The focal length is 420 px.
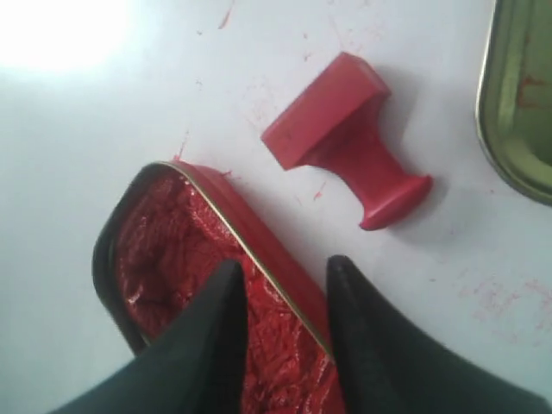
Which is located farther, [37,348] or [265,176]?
[37,348]

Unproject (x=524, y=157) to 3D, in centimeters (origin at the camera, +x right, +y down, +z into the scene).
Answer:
(7.4, -0.9, 12.7)

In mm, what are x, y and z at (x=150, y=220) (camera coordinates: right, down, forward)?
(-57, 14, 195)

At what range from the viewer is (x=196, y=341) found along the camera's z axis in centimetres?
7.6

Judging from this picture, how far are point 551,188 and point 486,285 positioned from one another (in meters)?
0.036

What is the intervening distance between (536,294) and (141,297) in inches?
6.25

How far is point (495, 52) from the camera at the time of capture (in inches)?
5.13

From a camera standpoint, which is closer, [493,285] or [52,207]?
[493,285]

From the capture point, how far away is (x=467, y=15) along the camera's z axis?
13.8cm

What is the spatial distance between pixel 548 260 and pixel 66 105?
0.796ft

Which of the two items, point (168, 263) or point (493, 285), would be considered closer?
point (493, 285)

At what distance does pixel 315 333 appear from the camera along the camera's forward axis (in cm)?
13.9

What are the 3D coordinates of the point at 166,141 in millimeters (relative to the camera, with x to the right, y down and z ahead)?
(-53, -23, 205)

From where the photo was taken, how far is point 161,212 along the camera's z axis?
192 mm

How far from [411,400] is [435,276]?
0.091 metres

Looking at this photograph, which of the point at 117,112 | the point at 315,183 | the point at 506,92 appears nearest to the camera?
the point at 506,92

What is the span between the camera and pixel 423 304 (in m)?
0.146

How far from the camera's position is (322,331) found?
14.2 cm

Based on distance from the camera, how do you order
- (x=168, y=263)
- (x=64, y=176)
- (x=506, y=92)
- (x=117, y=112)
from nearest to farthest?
(x=506, y=92)
(x=168, y=263)
(x=117, y=112)
(x=64, y=176)

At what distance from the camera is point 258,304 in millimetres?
176

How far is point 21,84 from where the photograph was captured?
0.269 m

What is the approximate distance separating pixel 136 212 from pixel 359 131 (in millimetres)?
109
